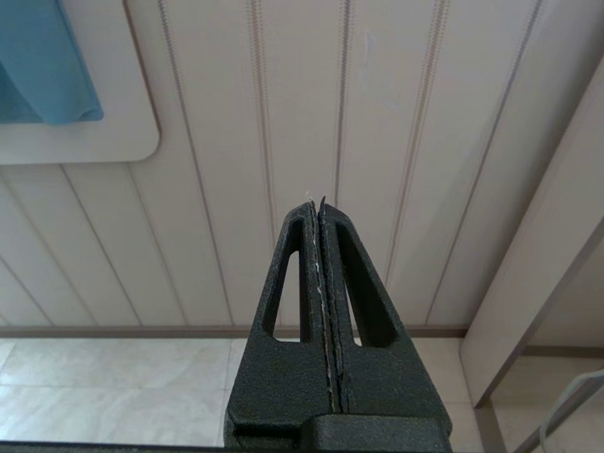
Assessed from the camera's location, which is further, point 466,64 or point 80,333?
point 80,333

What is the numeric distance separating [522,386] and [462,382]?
13.9 centimetres

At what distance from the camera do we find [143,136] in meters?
0.647

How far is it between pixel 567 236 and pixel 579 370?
57.1cm

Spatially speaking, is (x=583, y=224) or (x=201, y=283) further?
(x=201, y=283)

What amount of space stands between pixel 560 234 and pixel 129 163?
2.377 ft

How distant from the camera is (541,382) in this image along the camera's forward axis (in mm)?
1003

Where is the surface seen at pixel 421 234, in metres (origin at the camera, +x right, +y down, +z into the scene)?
(0.244, 0.018, 0.858)

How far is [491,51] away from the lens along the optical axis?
1.994 ft

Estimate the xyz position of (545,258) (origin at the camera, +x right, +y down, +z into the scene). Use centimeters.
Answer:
(40.9, 5.6, 70.9)

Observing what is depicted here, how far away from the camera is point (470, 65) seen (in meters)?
0.619

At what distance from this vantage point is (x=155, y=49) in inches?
22.60

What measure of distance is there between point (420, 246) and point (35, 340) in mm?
1056

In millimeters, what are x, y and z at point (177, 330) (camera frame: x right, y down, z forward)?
(-338, 283, 1081)

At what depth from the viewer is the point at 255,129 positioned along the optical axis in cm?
67.3

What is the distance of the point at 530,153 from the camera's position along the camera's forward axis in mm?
732

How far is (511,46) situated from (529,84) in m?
0.075

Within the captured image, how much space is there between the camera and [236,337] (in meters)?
1.091

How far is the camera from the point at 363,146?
2.314 feet

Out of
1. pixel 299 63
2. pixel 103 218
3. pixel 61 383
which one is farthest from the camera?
pixel 61 383

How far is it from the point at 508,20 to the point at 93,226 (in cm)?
79.7

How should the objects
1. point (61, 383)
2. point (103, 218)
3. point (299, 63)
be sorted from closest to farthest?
point (299, 63) → point (103, 218) → point (61, 383)

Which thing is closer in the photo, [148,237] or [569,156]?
[569,156]
